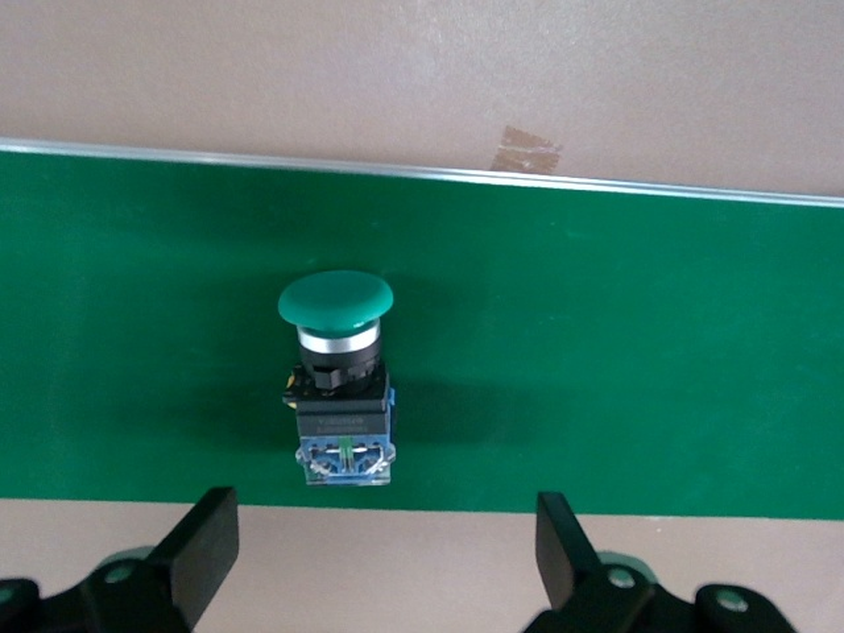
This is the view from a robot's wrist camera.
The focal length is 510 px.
(1) Is the dark-green conveyor belt at (633, 369) inside 60 millimeters of the manipulator's finger tips?
A: Yes B: No
Solution: B: No
(2) In the gripper frame, what is the left/right and up/down move toward the green-capped button at (338, 383)?
A: left 20 millimeters / down 35 millimeters B: left 20 millimeters / up 35 millimeters
Solution: B: left 20 millimeters / up 35 millimeters
(3) what depth is the green-capped button at (338, 383) at
A: 352 millimeters B: 691 millimeters C: 179 millimeters
Solution: C: 179 millimeters
